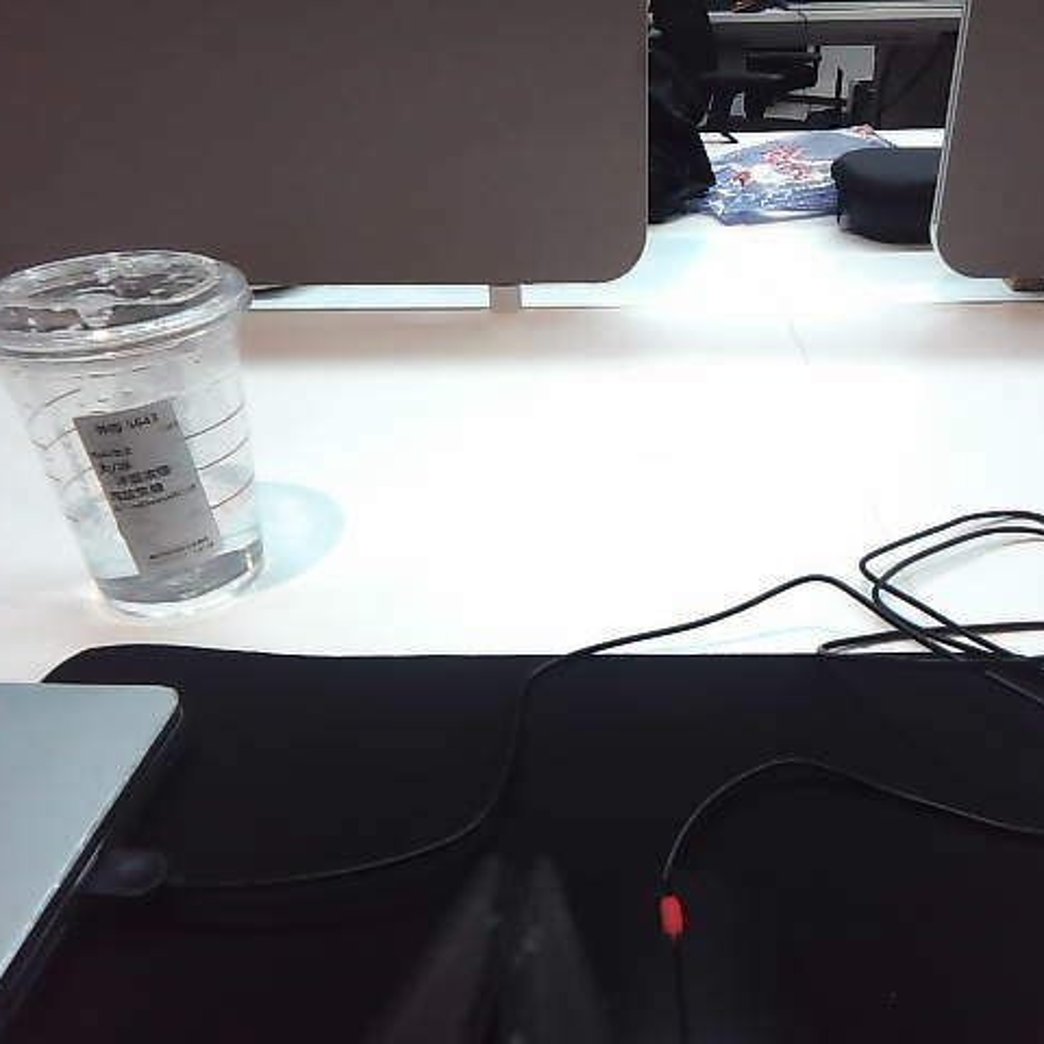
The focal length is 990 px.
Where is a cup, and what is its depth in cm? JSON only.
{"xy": [112, 346], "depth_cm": 32.8}
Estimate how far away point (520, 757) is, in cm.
31.0
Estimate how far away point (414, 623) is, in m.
0.384
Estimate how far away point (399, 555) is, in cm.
42.8
